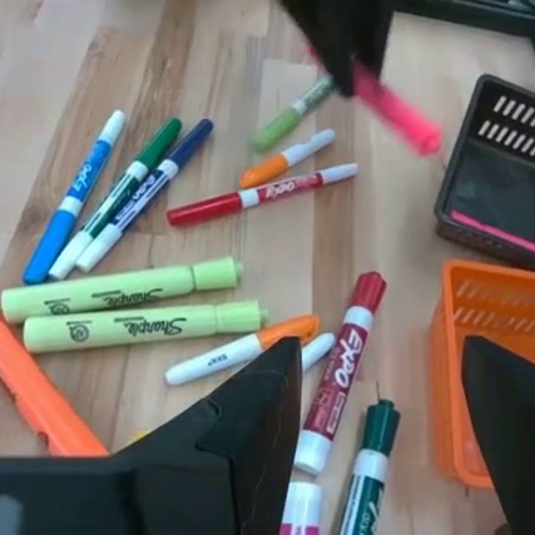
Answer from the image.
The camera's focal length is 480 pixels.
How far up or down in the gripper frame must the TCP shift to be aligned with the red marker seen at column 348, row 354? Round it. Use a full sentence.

In the wrist camera image, the vertical offset of the red marker seen at column 348, row 354 from the gripper's pointing line is 8 cm down.

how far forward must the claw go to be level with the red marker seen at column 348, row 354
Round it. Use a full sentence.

In the pointing direction, the distance still to close between the jaws and the red marker seen at column 348, row 354 is 13 cm.

